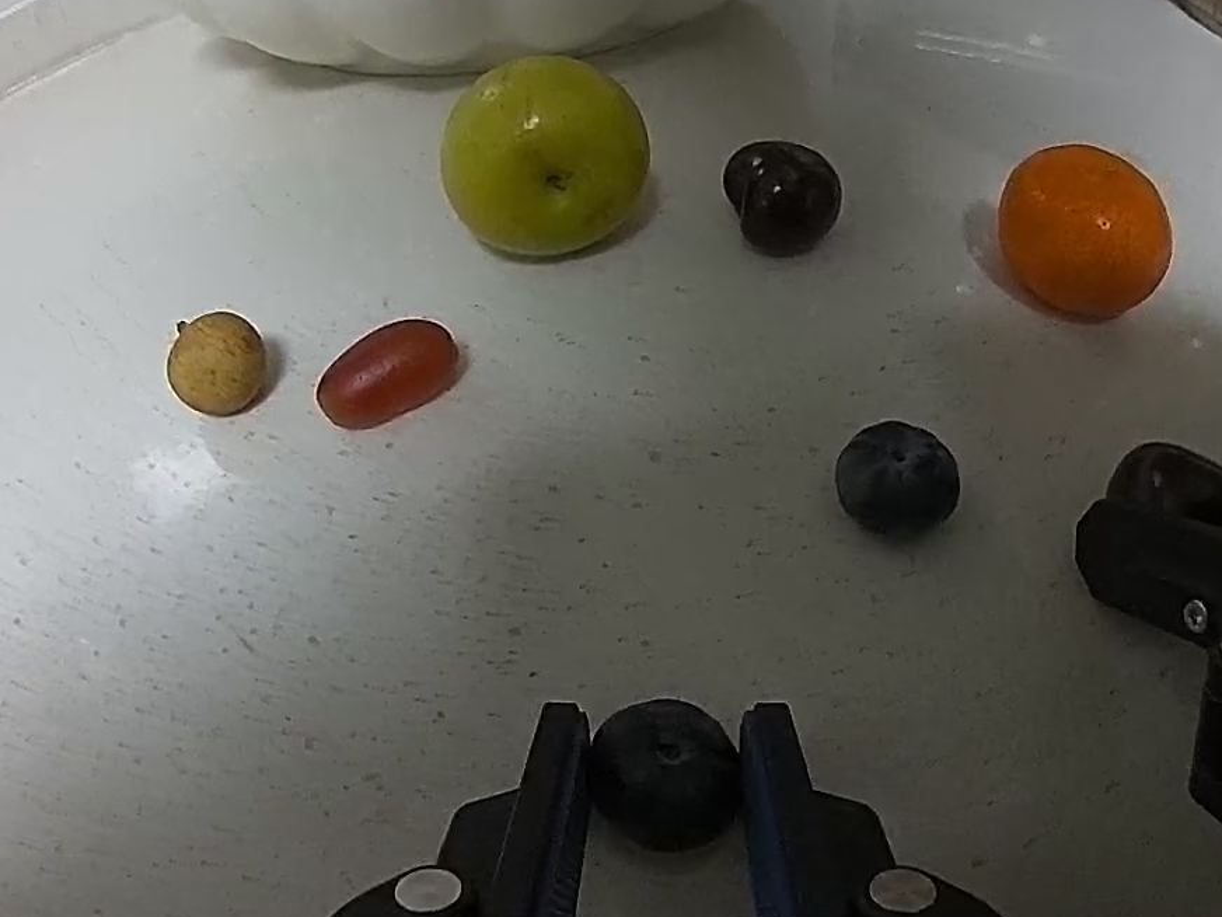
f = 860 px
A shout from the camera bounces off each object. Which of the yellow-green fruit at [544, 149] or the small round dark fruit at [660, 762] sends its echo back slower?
The yellow-green fruit
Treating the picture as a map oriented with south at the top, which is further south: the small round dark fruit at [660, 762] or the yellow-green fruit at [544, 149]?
The yellow-green fruit
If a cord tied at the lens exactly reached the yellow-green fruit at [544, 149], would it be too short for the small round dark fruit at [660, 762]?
No
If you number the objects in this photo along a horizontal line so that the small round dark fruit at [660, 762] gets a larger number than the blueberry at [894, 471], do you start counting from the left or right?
Right
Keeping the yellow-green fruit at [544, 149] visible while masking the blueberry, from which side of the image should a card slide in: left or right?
Right
